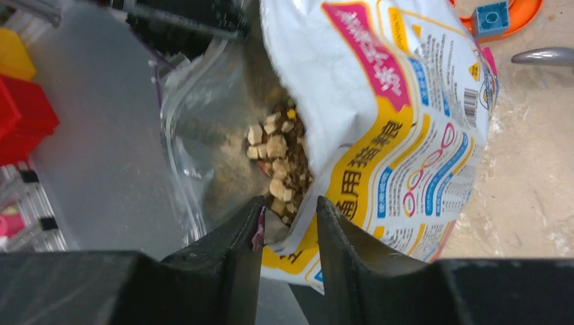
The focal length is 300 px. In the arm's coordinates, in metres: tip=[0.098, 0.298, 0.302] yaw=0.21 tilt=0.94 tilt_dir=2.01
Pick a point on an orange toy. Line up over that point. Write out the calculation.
Orange toy: pixel (522, 18)
Going straight down, the gripper lands at: (352, 203)
Error right in the image ≈ 0.212 m
Error up in the image ≈ 0.223 m
Image right, in the arm's axes = (cos(yaw), sin(yaw)) = (cos(0.21), sin(0.21)) = (0.978, 0.208)
Image up, in the arm's axes = (-sin(yaw), cos(yaw)) = (-0.208, 0.978)
Move = error right * image right + error up * image up = 0.212 * (0.978, 0.208) + 0.223 * (-0.208, 0.978) = (0.161, 0.262) m
Goal = tip + move = (0.098, 0.298) + (0.161, 0.262) = (0.259, 0.560) m
Distance to move = sqrt(0.161^2 + 0.262^2) = 0.308 m
Lined up to begin with (within 0.02 m)? 0.308 >= 0.02, so no
